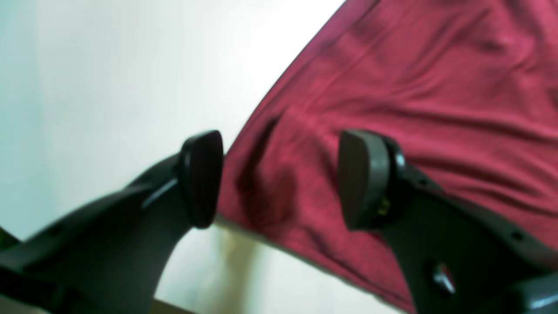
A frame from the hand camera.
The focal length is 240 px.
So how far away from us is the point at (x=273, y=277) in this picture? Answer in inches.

Estimated at 6.4 in.

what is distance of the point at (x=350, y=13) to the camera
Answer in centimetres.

The point at (x=350, y=13) sits about 15.8 cm away.

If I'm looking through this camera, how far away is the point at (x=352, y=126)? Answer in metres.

Close to 0.165 m.

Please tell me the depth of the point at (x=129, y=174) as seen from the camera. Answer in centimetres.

13.4 cm or so.

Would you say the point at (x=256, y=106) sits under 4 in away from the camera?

no

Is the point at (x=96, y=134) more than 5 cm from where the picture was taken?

yes

